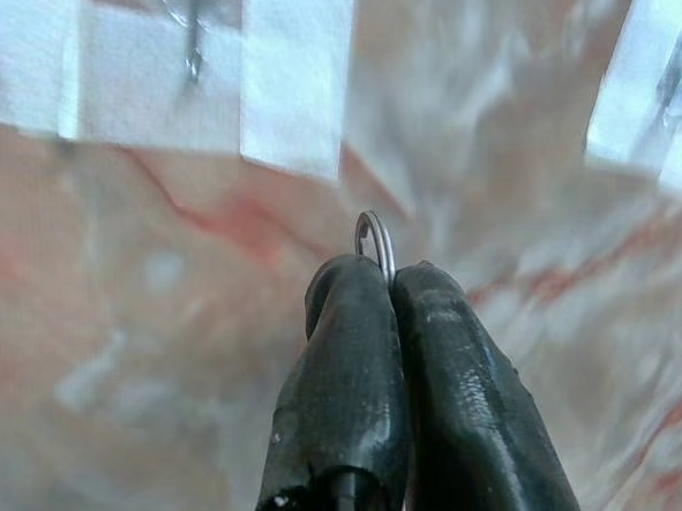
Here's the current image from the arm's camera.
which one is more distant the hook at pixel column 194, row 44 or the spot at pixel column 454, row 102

the spot at pixel column 454, row 102

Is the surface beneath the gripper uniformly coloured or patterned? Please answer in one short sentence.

The surface is patterned, with mottled patches and reddish streaks.

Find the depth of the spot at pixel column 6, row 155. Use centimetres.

12.0 centimetres

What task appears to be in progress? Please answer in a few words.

Handling a small curved metal item

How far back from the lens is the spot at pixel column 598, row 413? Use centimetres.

30.5 centimetres

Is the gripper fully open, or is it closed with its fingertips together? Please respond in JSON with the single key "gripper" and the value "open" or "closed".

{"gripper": "closed"}

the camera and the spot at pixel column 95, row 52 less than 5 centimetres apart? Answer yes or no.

no

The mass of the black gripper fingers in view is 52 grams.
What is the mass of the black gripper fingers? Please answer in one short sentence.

The mass of the black gripper fingers is 52 grams.

